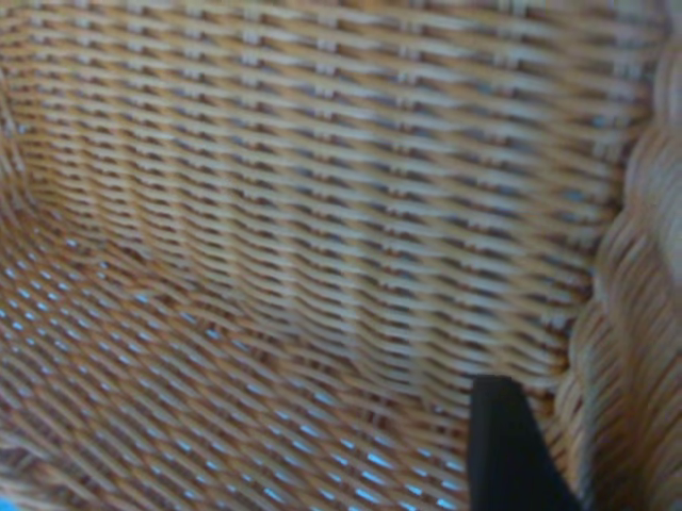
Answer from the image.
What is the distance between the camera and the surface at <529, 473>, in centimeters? Looks like 9.1 centimeters.
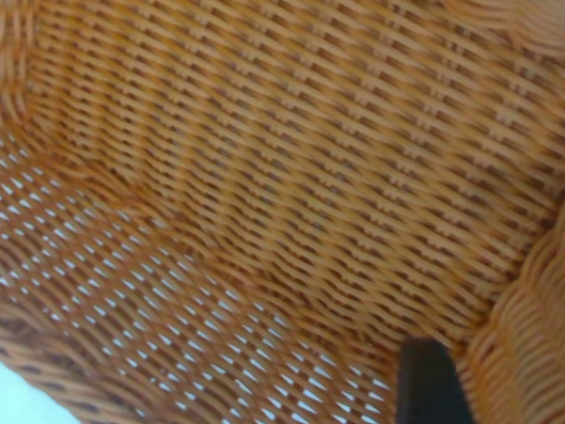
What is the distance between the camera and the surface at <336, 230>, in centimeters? Looks like 24.0 centimeters.
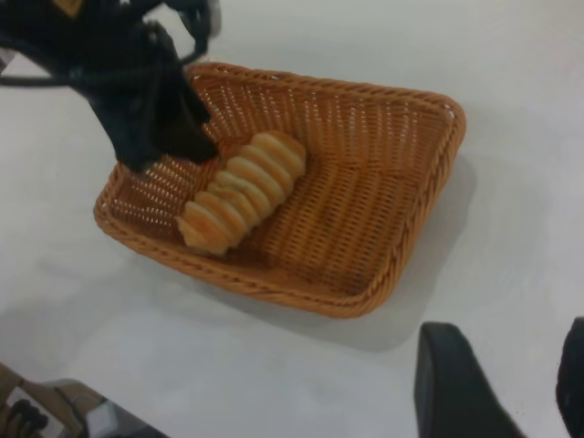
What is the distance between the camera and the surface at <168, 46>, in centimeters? Looks like 38.8 centimeters.
